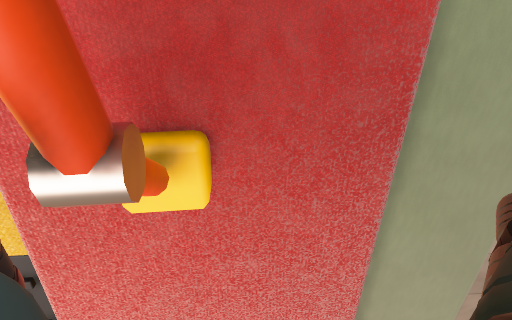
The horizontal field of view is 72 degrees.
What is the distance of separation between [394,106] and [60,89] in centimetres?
35.8

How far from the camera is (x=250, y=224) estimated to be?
49.4 centimetres

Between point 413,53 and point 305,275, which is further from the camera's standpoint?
point 305,275

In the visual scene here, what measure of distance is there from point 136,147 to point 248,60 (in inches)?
7.04

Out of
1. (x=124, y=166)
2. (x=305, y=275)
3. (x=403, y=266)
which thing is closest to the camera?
(x=124, y=166)

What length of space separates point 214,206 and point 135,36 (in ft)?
0.761

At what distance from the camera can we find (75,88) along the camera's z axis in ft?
0.579

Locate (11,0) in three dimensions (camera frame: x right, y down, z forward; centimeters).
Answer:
(-9.5, -6.2, 13.6)

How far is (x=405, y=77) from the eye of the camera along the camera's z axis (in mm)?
397

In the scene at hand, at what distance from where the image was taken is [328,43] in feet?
1.217

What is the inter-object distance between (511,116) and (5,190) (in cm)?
67.3

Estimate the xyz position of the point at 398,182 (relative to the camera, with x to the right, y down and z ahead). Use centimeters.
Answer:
(21.5, 3.4, 52.8)

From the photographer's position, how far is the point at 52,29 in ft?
0.509

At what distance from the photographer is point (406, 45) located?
37.8 centimetres

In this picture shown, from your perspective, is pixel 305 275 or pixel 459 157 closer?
pixel 459 157

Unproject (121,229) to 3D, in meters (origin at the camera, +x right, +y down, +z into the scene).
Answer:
(-0.185, 0.096, 0.482)

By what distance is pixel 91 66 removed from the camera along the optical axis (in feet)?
1.199

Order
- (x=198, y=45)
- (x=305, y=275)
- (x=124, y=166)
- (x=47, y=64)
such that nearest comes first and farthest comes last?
1. (x=47, y=64)
2. (x=124, y=166)
3. (x=198, y=45)
4. (x=305, y=275)

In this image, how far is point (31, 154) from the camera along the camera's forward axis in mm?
211

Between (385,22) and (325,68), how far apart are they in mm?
75

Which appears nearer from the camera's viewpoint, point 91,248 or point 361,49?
point 361,49

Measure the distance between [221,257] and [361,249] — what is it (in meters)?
0.214

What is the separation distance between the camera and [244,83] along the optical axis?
0.387 meters
